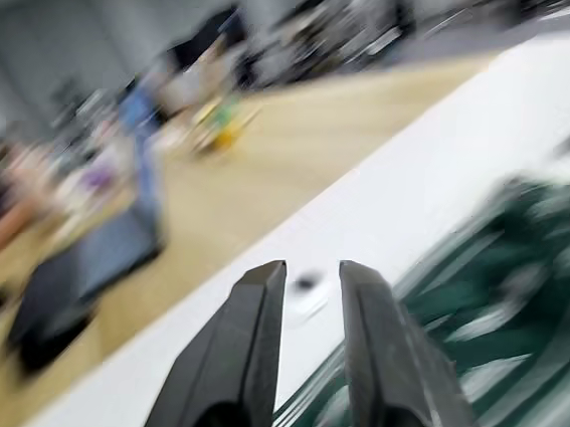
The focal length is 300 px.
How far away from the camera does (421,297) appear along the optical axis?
0.683ft

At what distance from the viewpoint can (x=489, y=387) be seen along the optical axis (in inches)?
5.78

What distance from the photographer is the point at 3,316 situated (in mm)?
473

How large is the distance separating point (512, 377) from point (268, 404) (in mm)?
155

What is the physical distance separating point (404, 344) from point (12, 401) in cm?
42.2

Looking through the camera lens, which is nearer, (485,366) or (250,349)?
(250,349)

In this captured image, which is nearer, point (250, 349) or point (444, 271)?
point (250, 349)

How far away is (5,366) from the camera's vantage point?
362mm

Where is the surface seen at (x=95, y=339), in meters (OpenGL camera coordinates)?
(-0.210, -0.140, -0.340)

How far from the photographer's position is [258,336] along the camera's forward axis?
61 millimetres

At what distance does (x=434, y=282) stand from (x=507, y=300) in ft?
0.149

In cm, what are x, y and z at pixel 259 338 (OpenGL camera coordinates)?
(-0.5, -2.6, -6.1)

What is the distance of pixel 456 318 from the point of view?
184 millimetres

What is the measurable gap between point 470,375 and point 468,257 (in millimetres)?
93

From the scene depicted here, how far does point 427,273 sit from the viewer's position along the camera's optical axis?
0.738 feet

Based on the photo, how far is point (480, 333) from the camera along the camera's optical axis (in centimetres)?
17.1
